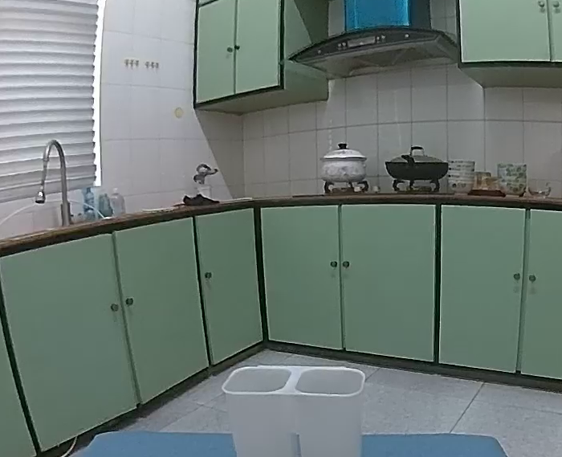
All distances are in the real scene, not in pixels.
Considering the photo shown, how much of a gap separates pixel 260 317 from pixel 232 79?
1.322m

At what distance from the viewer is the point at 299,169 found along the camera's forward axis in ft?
9.883

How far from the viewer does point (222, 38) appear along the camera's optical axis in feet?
8.919

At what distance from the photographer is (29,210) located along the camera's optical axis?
6.741ft

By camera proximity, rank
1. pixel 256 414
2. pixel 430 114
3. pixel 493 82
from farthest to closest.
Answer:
pixel 430 114 > pixel 493 82 > pixel 256 414

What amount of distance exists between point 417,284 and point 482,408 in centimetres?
60.9

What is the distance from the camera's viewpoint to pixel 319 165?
2.930 metres

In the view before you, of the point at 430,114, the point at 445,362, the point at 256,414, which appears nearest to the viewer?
the point at 256,414

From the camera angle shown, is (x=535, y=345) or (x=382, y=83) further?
(x=382, y=83)

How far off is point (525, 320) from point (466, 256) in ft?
1.166

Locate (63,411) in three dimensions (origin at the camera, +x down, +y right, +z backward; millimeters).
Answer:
(591, -819, -1582)

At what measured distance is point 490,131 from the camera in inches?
91.35

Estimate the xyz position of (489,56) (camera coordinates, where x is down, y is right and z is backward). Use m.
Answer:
(-0.768, 0.810, -1.866)

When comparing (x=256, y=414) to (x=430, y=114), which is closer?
(x=256, y=414)

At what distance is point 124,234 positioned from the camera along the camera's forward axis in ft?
6.077

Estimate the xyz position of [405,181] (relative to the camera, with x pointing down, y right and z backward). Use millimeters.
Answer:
(-240, 595, -2378)

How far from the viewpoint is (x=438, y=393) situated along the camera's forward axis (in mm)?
1817

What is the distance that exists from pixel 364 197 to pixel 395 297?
463mm

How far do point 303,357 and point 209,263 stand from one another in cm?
67.6

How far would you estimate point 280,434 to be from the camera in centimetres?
49.7

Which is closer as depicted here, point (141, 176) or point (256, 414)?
point (256, 414)

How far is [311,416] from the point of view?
482 mm

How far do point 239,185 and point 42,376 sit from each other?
1928 millimetres
